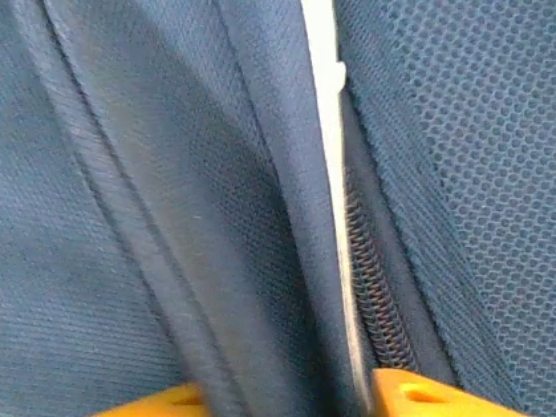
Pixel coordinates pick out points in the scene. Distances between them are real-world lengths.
1. Give me the direct distance from pixel column 143, row 23 to pixel column 139, row 3.
0.4 cm
2. Range to pixel column 118, row 283?
10.0 cm
3. Estimate the real-world distance between pixel column 85, row 132 and pixel column 357, row 191.
4.5 cm
